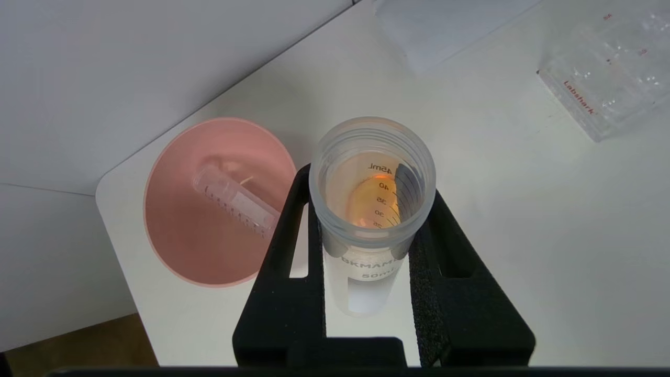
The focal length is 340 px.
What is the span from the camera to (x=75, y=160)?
358mm

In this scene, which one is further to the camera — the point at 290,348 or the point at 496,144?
the point at 496,144

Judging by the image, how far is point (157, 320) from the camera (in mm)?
369

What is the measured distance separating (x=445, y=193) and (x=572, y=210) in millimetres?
112

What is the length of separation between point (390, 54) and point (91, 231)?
1.570ft

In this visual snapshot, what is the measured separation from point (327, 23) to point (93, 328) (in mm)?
1387

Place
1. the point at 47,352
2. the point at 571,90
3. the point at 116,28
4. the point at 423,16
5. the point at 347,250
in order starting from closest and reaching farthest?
the point at 347,250 → the point at 116,28 → the point at 571,90 → the point at 423,16 → the point at 47,352

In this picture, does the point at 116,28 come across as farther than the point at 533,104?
No

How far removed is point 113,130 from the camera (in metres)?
0.35

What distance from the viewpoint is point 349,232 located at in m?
0.09

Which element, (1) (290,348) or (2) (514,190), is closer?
(1) (290,348)

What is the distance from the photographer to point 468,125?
334 millimetres

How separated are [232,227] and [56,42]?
210mm

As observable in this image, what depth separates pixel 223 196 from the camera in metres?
0.33

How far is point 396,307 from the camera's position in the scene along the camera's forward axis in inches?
12.75

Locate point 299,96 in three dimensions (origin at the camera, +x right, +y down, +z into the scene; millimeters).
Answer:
(-35, -99, 375)

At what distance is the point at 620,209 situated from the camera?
0.978 feet

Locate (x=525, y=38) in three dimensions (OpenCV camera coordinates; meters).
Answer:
(0.194, -0.147, 0.334)

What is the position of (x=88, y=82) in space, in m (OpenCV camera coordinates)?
(-0.210, -0.089, 0.289)

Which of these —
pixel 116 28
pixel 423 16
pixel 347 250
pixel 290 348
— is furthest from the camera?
pixel 423 16

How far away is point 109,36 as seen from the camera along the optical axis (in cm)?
26.3

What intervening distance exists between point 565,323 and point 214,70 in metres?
0.41

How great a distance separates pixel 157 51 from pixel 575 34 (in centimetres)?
35.4
